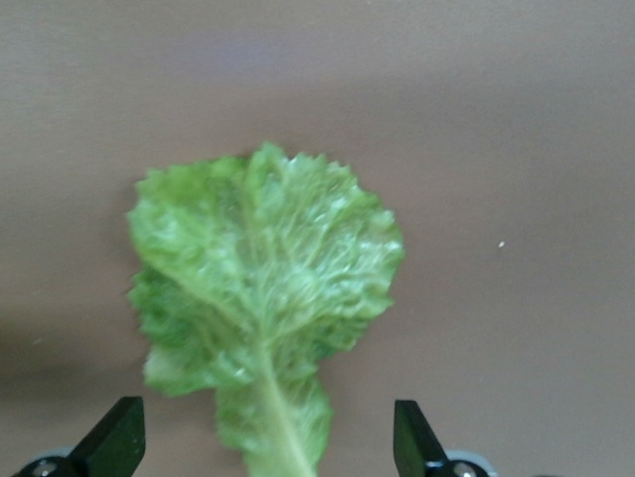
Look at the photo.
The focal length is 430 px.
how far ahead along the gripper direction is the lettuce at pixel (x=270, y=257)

0.5 inches.

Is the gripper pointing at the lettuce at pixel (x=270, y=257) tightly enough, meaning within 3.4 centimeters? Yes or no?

No.

